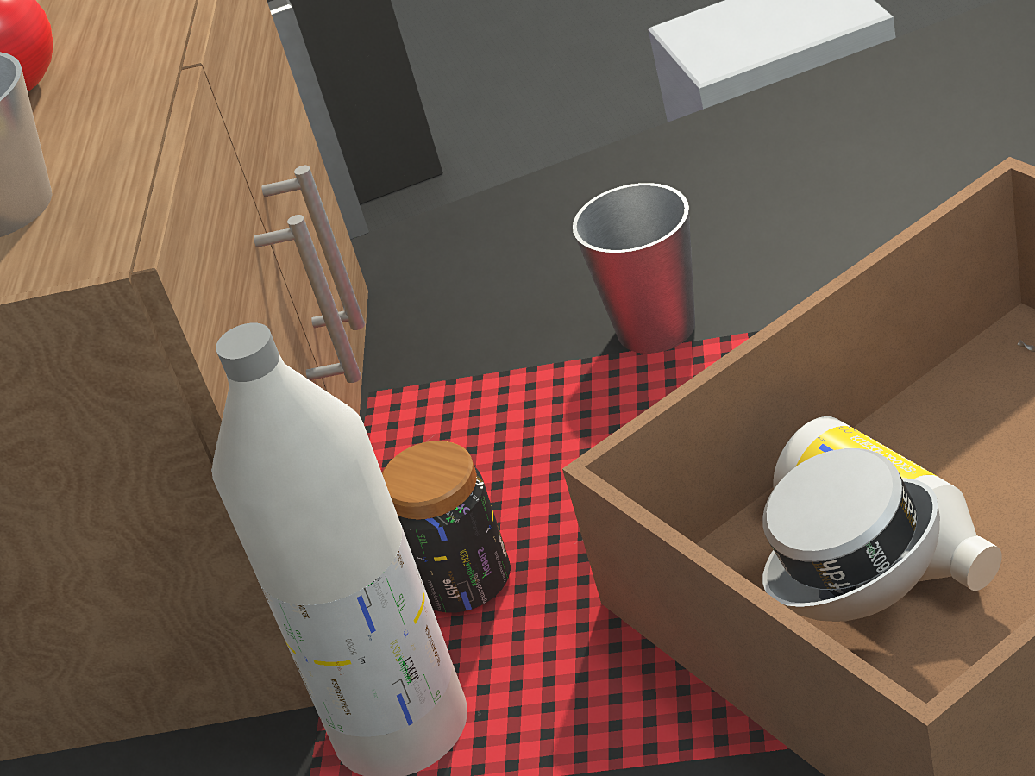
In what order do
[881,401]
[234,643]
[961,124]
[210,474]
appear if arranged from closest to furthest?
[210,474]
[234,643]
[881,401]
[961,124]

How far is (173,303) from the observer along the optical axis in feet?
3.320

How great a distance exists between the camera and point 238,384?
98.6 centimetres

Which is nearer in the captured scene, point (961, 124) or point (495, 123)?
point (961, 124)

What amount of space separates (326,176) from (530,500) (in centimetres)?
33.5

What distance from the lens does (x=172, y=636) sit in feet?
3.808

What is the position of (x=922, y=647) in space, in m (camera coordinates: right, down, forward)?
(0.243, 0.155, 1.121)

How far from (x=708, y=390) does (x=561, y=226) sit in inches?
16.35

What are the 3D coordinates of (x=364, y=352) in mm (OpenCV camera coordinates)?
(-122, -29, 1488)

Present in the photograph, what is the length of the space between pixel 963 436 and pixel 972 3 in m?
2.234

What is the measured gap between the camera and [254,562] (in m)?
1.047

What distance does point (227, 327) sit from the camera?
1107mm

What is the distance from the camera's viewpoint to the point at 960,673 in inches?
43.28

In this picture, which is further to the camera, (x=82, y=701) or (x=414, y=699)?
(x=82, y=701)

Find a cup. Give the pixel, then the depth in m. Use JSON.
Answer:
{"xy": [643, 274], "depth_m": 1.345}

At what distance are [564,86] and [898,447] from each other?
7.353ft

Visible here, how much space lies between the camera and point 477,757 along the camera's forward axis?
113.9 centimetres

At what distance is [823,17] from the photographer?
262.7 cm

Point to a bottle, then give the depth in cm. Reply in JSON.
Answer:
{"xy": [334, 563], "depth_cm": 103.0}
